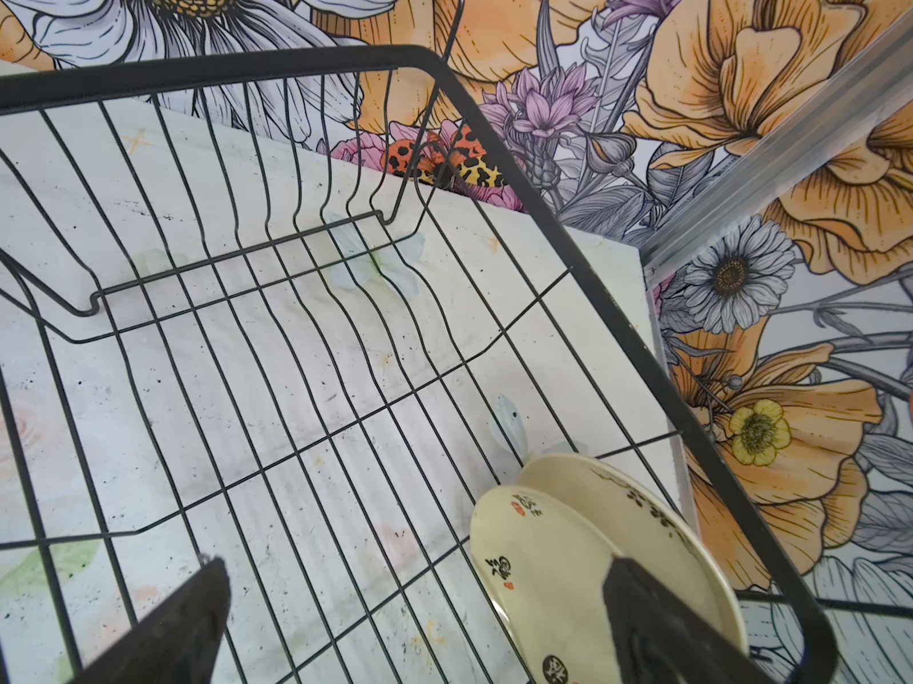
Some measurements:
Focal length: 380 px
Straight-line range from the fingertips to the dish rack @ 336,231: 35.3 cm.
The depth of the cream plate @ 614,502 is 23.4 cm.
The lateral move that lines the hand up with the cream plate @ 614,502 is 12.2 cm to the right.
